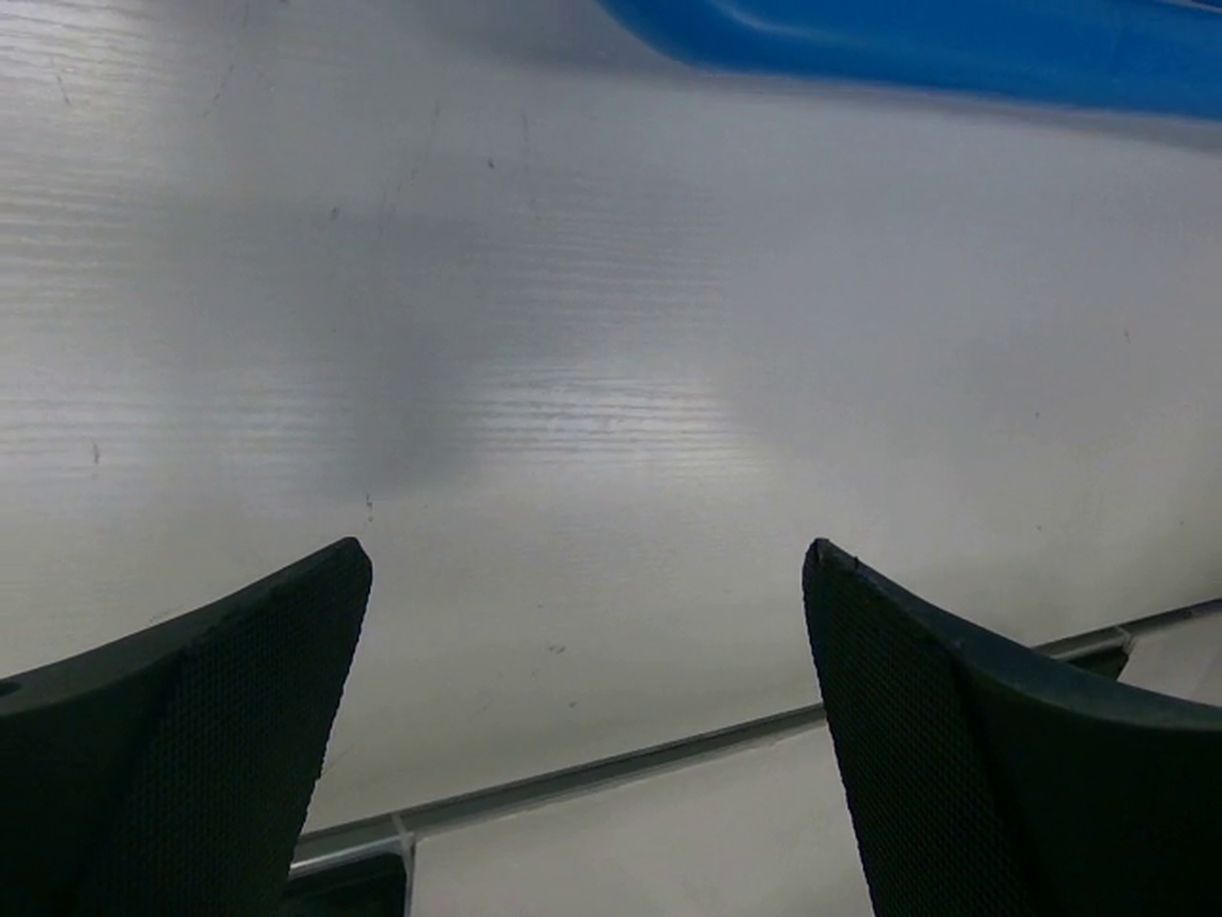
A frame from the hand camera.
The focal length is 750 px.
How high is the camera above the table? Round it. 24 cm
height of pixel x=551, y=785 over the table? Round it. 0 cm
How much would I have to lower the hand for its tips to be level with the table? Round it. 13 cm
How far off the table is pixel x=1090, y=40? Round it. 3 cm
